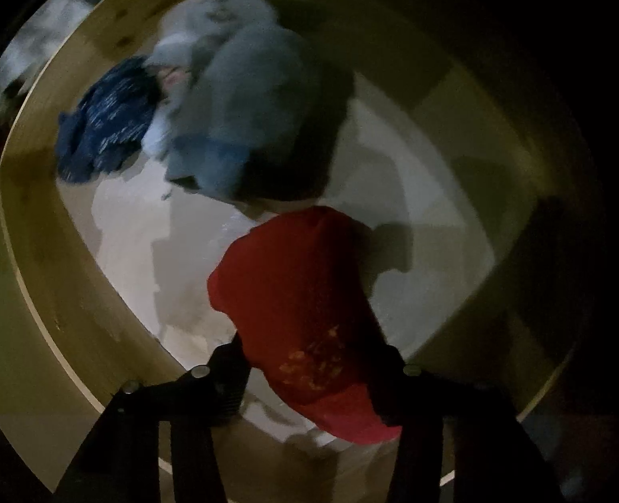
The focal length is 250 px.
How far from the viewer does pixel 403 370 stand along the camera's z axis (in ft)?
0.25

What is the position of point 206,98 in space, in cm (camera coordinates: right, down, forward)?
(-4.9, -7.4, 9.3)

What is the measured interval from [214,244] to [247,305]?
5.8 centimetres

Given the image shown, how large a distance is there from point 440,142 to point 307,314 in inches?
4.93

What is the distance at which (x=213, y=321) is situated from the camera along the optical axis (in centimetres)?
13.9

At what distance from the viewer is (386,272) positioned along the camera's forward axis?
134mm

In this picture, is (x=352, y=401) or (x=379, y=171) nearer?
(x=352, y=401)

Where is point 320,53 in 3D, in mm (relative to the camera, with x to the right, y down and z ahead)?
(7, -125, 117)

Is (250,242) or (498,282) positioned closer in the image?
(250,242)

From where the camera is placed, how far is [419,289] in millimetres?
134

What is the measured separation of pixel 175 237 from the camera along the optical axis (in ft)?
0.43

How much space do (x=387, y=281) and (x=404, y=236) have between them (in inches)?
1.07

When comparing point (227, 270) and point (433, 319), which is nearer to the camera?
point (227, 270)

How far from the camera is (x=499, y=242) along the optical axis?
129 millimetres

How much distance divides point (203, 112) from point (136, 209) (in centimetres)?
7.9

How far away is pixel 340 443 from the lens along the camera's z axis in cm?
14.7

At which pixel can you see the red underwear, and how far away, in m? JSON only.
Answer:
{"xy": [302, 305], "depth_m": 0.086}

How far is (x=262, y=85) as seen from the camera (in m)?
0.10
